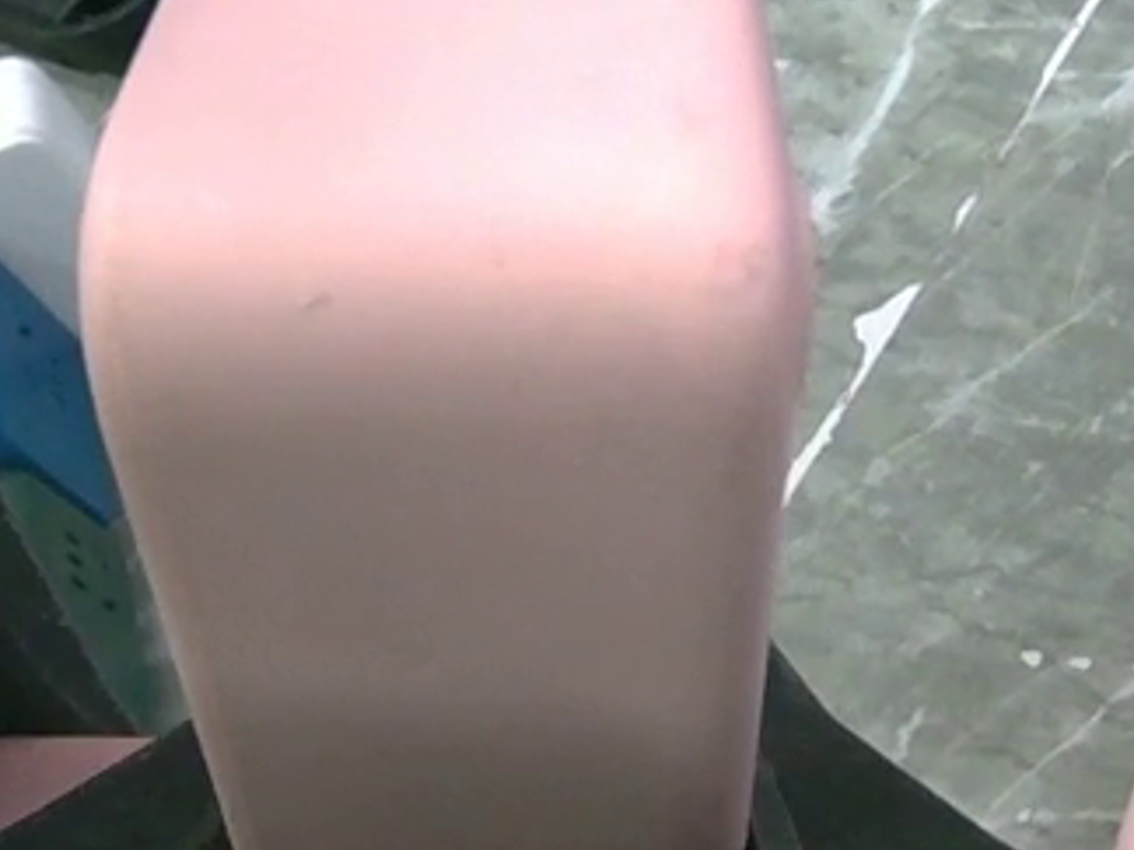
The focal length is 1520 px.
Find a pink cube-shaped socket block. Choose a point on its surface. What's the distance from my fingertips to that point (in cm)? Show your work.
Where the fingertips would meet: pixel (542, 621), depth ≈ 14.9 cm
Pink cube-shaped socket block: pixel (446, 225), depth ≈ 6.1 cm
Ahead = object depth - fingertip depth = 6.1 - 14.9 = -8.8 cm
Right of the fingertips ≈ 0.0 cm
Down from the fingertips ≈ -2.7 cm
Total distance = sqrt(ahead^2 + right^2 + down^2) = sqrt((-8.8)^2 + 0.0^2 + (-2.7)^2) = 9.2 cm
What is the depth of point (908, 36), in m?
0.41
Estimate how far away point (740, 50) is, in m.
0.07
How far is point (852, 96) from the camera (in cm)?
41.1
